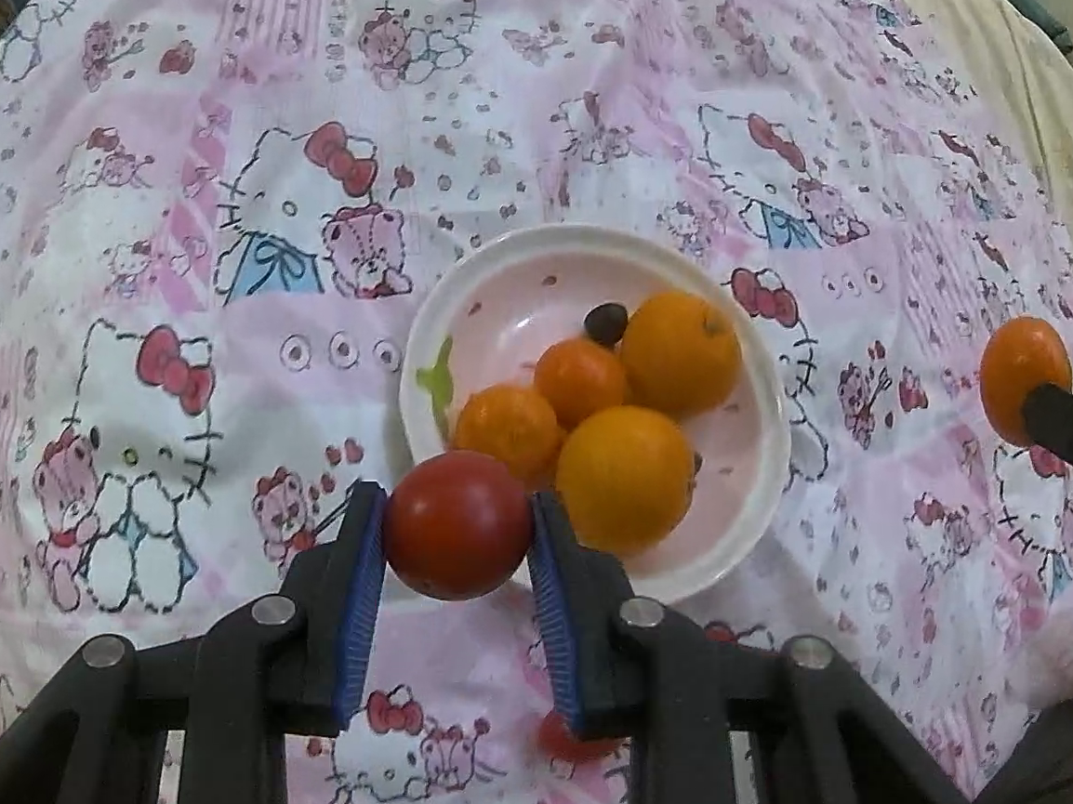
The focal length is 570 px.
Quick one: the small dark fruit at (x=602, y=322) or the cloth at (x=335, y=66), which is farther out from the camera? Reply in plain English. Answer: The cloth is the more distant one.
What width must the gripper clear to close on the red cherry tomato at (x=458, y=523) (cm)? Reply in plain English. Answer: It's about 2.9 centimetres across.
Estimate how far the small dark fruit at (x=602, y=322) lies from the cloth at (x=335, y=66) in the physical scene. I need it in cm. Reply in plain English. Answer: They're about 26.4 centimetres apart.
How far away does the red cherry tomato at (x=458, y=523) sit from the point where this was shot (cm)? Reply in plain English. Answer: Roughly 10.6 centimetres from the viewpoint.
